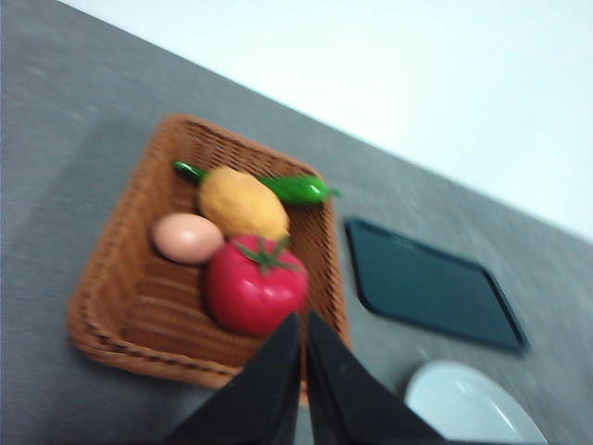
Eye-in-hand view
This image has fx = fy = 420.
> How far from the camera would you say the pale egg at column 186, row 238 is?
It's about 0.352m away.
> In this image, which is closer: the surface at column 176, row 182 or the surface at column 153, row 342?
I'd say the surface at column 153, row 342.
> What's the 3D distance the tomato at column 256, row 287 to the orange fruit at column 244, row 202?
I'd say 0.106m.
> Does the green chili at column 295, row 190 lie beyond 0.7m of the camera? Yes or no?
no
> The orange fruit at column 244, row 202 — depth?
Its depth is about 0.390m.
> how far away is the tomato at column 256, row 287 from the camera in this shot
Around 0.309m.
